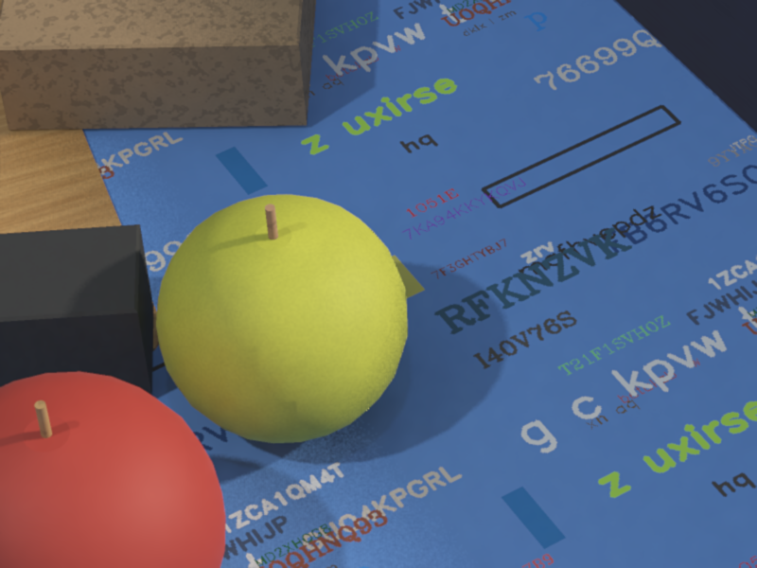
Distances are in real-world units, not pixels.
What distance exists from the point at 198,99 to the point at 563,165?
107 millimetres

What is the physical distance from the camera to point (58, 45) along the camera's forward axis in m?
0.749

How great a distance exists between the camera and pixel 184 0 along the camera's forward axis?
2.493 ft

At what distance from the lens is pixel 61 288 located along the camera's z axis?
0.680m

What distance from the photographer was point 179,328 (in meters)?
0.656

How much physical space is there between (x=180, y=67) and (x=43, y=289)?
0.331ft

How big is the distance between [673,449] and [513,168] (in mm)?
113

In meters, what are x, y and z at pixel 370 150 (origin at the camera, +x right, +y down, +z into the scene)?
(-0.002, -0.038, 0.761)

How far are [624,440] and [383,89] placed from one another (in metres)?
0.152

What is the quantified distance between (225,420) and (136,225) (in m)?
0.064

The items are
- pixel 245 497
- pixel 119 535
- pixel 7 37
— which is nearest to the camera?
pixel 119 535

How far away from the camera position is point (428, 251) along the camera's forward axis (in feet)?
2.400

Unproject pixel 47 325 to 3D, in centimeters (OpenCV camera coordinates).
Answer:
(-8.5, 1.1, 67.5)

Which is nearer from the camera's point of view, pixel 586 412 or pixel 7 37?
pixel 586 412

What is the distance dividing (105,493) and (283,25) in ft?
0.660

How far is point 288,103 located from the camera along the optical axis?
29.97 inches

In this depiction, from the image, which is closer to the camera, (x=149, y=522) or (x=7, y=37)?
(x=149, y=522)

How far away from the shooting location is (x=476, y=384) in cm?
69.6

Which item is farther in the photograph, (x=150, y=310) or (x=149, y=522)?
(x=150, y=310)

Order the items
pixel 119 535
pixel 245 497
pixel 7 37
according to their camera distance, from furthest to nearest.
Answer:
pixel 7 37
pixel 245 497
pixel 119 535

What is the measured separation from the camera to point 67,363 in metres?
0.686

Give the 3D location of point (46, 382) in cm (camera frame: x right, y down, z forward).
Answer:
(-7.8, 2.3, 61.7)

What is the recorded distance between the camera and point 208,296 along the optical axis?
25.58 inches
